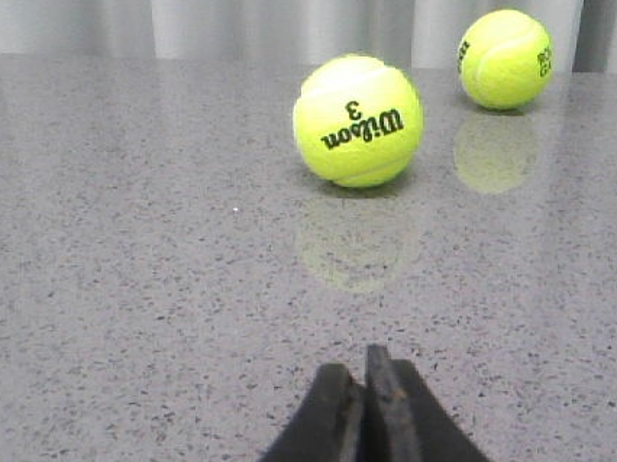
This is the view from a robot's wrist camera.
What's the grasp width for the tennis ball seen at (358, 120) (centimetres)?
I'd estimate 7 cm.
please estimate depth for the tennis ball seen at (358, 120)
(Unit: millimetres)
The depth is 350 mm.
